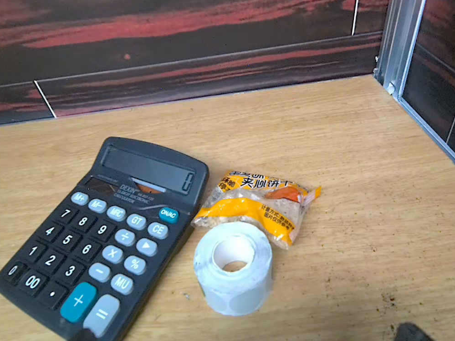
**Should I tell a person facing the camera to turn to their right from the black calculator to find the tape roll?**
no

**After a horizontal flip of the picture, which one should I tell a viewer is the rightmost, the black calculator or the tape roll?**
the black calculator

